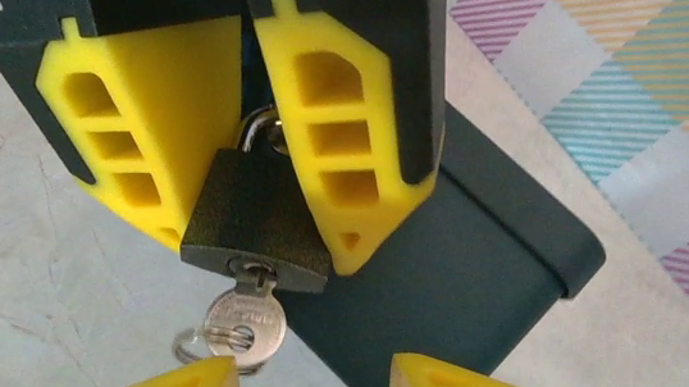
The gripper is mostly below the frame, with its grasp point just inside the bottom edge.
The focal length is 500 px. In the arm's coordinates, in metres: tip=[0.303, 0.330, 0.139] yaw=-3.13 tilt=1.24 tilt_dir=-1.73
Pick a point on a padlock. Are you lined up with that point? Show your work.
Padlock: at (251, 219)
Where the gripper would land, going straight down: below the picture
Gap right in the picture ≈ -0.016 m
Gap up in the picture ≈ 0.031 m
Picture right, in the arm's axes = (cos(yaw), sin(yaw)) = (cos(-3.13), sin(-3.13)) = (-1.000, -0.012)
Picture up, in the arm's axes = (-sin(yaw), cos(yaw)) = (0.012, -1.000)
Move = gap right · picture right + gap up · picture up = -0.016 · (-1.000, -0.012) + 0.031 · (0.012, -1.000) = (0.016, -0.031) m
Target = tip + move = (0.303, 0.330) + (0.016, -0.031) = (0.319, 0.299) m
Length of the move = √(0.016² + (-0.031)²) = 0.035 m
Lined up (within 0.02 m)? 0.035 ≥ 0.02, so no
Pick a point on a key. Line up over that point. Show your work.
Key: at (246, 326)
Where the gripper would land, going straight down: below the picture
Gap right in the picture ≈ -0.012 m
Gap up in the picture ≈ 0.011 m
Picture right, in the arm's axes = (cos(yaw), sin(yaw)) = (cos(-3.13), sin(-3.13)) = (-1.000, -0.012)
Picture up, in the arm's axes = (-sin(yaw), cos(yaw)) = (0.012, -1.000)
Move = gap right · picture right + gap up · picture up = -0.012 · (-1.000, -0.012) + 0.011 · (0.012, -1.000) = (0.012, -0.011) m
Target = tip + move = (0.303, 0.330) + (0.012, -0.011) = (0.315, 0.319) m
Length of the move = √(0.012² + (-0.011)²) = 0.016 m
Lined up before moving (within 0.02 m)? 0.016 < 0.02, so yes
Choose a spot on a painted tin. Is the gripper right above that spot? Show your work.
Painted tin: at (453, 268)
Where the gripper would land, going straight down: below the picture
Gap right in the picture ≈ 0.041 m
Gap up in the picture ≈ 0.038 m
Picture right, in the arm's axes = (cos(yaw), sin(yaw)) = (cos(-3.13), sin(-3.13)) = (-1.000, -0.012)
Picture up, in the arm's axes = (-sin(yaw), cos(yaw)) = (0.012, -1.000)
Move = gap right · picture right + gap up · picture up = 0.041 · (-1.000, -0.012) + 0.038 · (0.012, -1.000) = (-0.041, -0.038) m
Target = tip + move = (0.303, 0.330) + (-0.041, -0.038) = (0.262, 0.292) m
Length of the move = √((-0.041)² + (-0.038)²) = 0.056 m
Lined up (within 0.02 m)? 0.056 ≥ 0.02, so no
